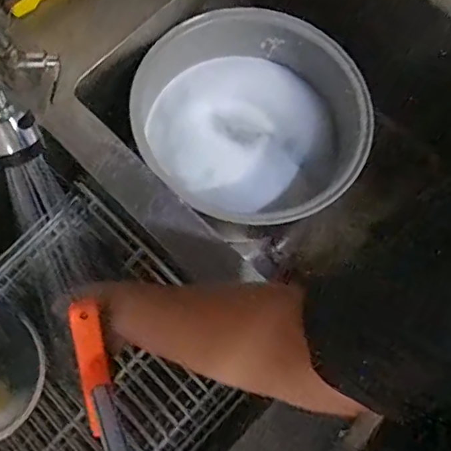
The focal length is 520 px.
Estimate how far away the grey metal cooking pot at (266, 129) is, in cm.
81.9
